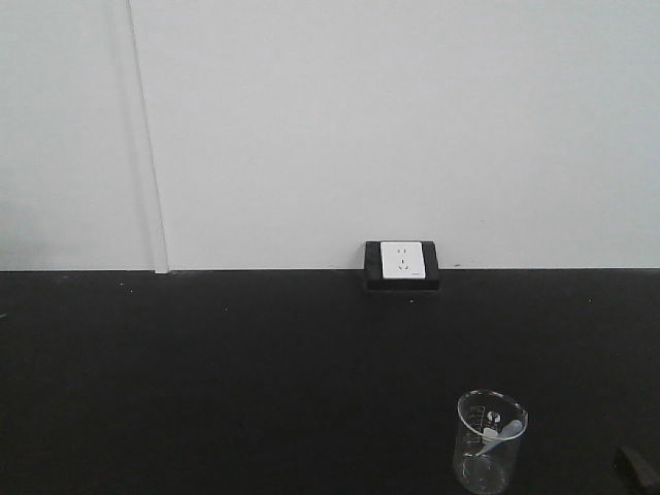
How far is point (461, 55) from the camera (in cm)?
92.9
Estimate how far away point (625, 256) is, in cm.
110.0
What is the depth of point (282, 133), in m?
0.984
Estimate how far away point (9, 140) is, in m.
0.978
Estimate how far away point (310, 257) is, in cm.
109.6
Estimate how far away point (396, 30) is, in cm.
91.0
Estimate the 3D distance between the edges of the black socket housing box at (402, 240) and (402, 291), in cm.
10.9
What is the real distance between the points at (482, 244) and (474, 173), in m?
0.159
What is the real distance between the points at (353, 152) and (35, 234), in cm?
69.1
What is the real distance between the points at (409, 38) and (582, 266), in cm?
62.3
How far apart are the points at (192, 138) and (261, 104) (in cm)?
15.0
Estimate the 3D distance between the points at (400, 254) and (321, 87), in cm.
36.0
